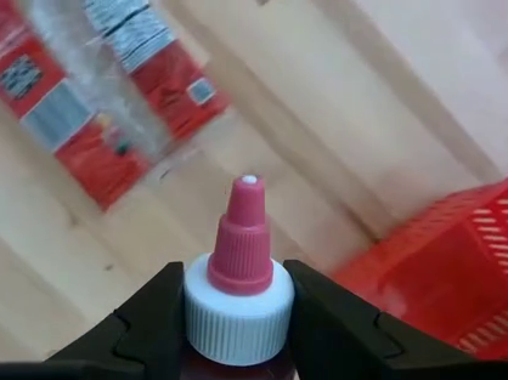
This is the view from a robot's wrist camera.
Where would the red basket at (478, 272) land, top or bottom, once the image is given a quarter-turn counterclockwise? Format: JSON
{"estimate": "top"}

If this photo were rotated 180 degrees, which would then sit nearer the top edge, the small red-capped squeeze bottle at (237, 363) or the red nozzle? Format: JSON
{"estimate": "the small red-capped squeeze bottle"}

